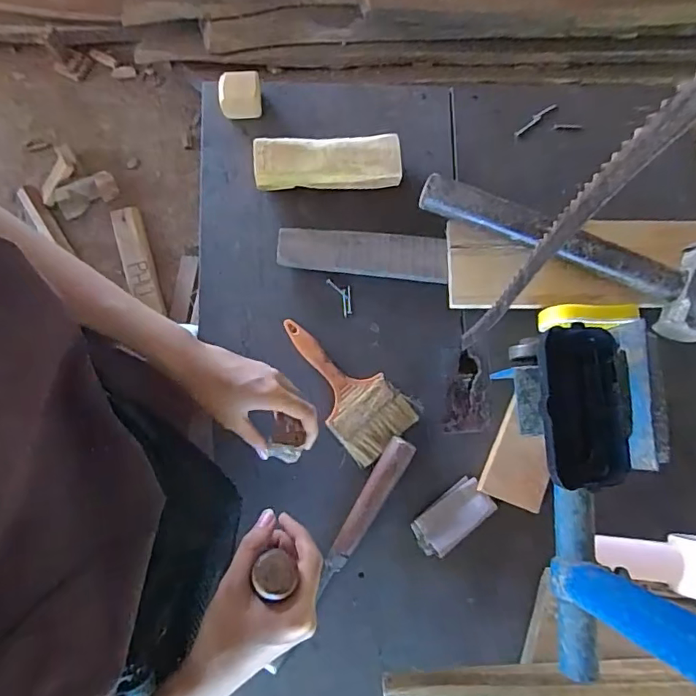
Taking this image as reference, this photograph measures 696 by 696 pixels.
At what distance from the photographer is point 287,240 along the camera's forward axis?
619 millimetres

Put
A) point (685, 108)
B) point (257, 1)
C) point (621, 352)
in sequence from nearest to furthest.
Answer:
point (685, 108) < point (621, 352) < point (257, 1)

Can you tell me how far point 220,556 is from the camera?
0.400 meters

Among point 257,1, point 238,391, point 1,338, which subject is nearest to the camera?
point 1,338

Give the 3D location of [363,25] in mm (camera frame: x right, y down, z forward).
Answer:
(37, -814, 1317)

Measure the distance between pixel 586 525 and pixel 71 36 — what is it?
1.715m

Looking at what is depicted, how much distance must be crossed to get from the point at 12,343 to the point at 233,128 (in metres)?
0.464

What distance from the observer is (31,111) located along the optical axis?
4.592 feet

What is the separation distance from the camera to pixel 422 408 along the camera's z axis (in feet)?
1.995

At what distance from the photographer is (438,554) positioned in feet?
1.897

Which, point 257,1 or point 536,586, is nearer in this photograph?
point 536,586

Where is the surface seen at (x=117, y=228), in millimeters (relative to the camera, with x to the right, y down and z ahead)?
(-613, -317, 1348)

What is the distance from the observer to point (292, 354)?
615 mm

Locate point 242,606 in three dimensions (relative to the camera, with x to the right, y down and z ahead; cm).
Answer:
(-7.3, 17.9, 34.1)

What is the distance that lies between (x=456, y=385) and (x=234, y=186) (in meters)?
0.373

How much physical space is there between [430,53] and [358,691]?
55.36 inches

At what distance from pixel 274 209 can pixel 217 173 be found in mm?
85

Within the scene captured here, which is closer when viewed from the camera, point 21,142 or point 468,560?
point 468,560

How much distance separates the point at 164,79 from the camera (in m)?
1.435

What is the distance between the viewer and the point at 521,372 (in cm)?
37.3

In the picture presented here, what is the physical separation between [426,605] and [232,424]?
322mm

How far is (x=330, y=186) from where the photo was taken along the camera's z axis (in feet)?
2.063

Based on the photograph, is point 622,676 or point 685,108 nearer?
point 685,108
